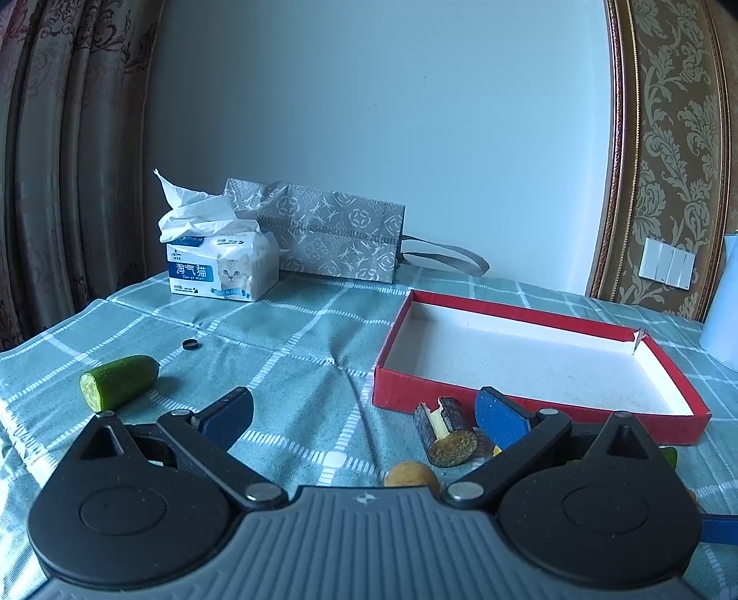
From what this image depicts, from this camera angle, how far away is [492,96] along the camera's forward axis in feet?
2.06

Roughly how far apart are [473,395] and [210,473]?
0.633 ft

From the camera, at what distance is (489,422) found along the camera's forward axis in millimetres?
123

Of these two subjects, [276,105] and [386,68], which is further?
[276,105]

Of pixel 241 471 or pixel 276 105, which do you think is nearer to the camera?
pixel 241 471

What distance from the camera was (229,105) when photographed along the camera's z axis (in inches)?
29.84

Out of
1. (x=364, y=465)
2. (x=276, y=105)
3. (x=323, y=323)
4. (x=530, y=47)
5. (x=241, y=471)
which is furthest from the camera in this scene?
(x=276, y=105)

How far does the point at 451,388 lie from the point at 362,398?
0.243 ft

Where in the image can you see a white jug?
(722, 300)

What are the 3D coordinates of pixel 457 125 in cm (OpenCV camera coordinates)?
(20.5, -40.4, 67.3)

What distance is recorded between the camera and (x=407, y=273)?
0.58 m

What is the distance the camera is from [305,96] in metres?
0.72

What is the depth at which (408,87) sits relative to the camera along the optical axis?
0.67 meters

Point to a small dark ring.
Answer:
(190, 344)

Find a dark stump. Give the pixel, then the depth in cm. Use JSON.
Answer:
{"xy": [445, 432], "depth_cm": 19.0}

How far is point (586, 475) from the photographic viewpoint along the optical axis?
5.7 cm

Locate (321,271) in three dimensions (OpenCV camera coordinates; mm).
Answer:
(-63, -53, 496)

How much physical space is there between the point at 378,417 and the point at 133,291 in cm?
38.8

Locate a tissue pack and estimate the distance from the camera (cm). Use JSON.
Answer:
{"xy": [222, 268], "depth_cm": 39.2}

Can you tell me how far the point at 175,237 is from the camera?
1.293ft

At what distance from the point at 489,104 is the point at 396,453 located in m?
0.74

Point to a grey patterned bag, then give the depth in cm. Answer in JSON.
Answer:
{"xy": [332, 240], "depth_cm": 50.7}
